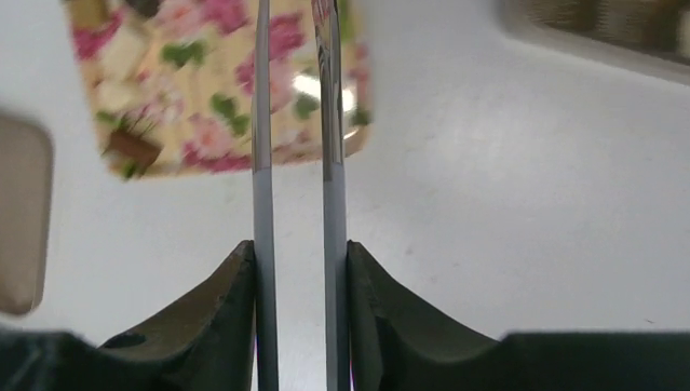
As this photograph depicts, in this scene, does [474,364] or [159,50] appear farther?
[159,50]

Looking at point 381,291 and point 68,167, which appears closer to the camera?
point 381,291

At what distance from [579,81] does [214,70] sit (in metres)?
0.25

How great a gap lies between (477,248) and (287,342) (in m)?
0.17

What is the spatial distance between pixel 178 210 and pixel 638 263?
13.56 inches

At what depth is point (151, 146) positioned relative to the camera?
353mm

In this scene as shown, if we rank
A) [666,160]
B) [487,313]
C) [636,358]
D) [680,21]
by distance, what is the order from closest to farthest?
[636,358] → [680,21] → [666,160] → [487,313]

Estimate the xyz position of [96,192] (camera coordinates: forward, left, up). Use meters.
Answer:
(0.376, 0.209, 0.002)

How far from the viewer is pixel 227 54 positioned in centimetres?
32.9

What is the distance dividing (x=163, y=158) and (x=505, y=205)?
260 mm

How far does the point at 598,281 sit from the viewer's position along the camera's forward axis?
34.9 cm

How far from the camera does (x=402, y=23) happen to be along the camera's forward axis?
31.7cm

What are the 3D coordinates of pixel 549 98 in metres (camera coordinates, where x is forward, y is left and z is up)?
(0.320, -0.135, 0.064)

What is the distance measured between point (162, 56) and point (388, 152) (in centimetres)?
18.1

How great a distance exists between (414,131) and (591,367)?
0.31 meters

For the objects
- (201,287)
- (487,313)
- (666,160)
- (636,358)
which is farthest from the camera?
(487,313)

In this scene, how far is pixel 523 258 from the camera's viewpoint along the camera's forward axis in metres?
0.35

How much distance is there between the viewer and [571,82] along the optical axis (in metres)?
0.32

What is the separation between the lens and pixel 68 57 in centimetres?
34.7

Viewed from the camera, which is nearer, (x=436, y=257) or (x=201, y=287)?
(x=201, y=287)

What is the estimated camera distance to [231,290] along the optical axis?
9.8 centimetres

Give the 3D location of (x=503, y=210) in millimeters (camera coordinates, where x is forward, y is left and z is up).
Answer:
(343, -113, -10)

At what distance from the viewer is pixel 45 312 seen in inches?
16.34
